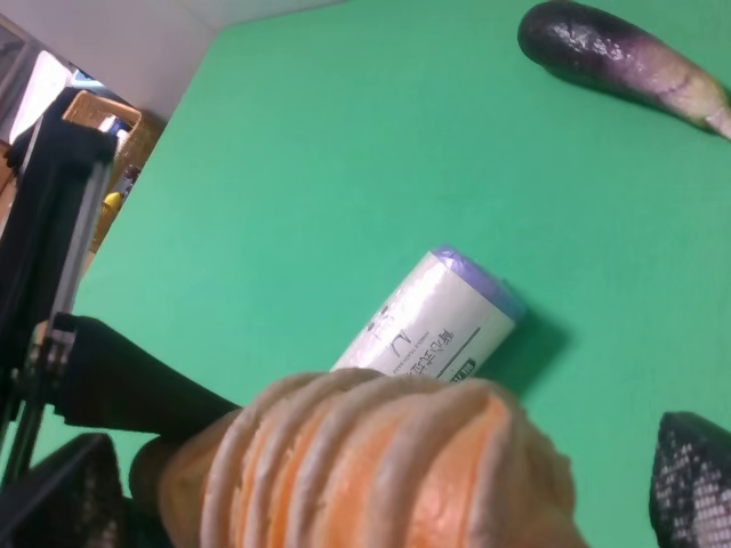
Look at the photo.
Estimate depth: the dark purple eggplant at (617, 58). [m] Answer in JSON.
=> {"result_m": 0.416}
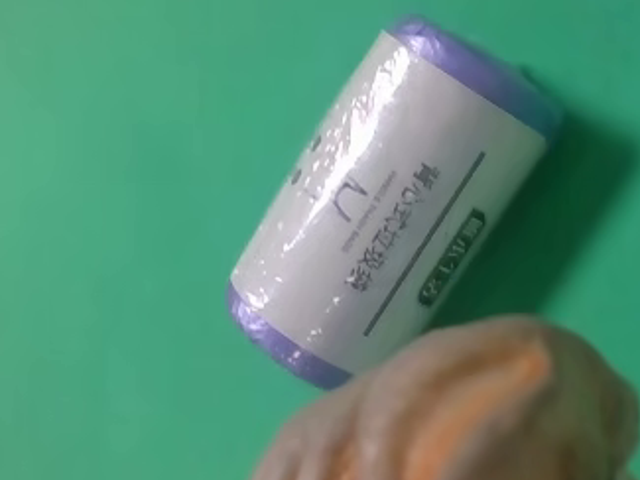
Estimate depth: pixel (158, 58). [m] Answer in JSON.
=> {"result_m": 0.561}
